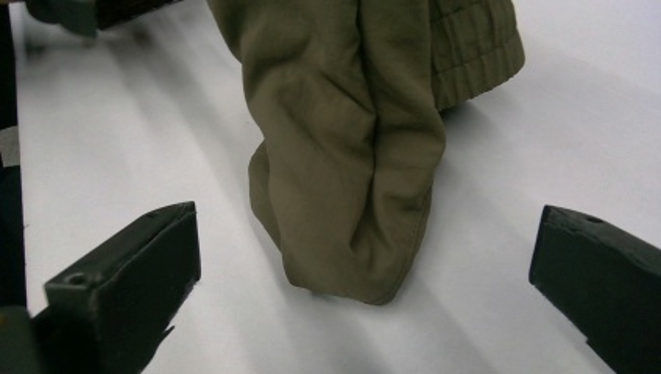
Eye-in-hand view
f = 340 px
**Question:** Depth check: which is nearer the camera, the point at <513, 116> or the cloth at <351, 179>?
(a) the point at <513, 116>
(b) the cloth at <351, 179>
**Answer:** (b)

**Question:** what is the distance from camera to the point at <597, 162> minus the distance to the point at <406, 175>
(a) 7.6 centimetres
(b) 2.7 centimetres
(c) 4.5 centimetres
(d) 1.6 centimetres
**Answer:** (b)

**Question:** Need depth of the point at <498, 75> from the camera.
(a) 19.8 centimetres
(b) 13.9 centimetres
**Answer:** (b)

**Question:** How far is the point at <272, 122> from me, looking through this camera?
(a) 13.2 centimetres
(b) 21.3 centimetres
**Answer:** (a)

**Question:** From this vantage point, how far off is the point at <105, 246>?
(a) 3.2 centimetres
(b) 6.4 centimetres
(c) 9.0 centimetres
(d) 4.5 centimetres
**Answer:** (b)

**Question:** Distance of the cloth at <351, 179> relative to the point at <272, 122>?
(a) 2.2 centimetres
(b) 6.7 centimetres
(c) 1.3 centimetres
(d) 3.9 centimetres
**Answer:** (d)

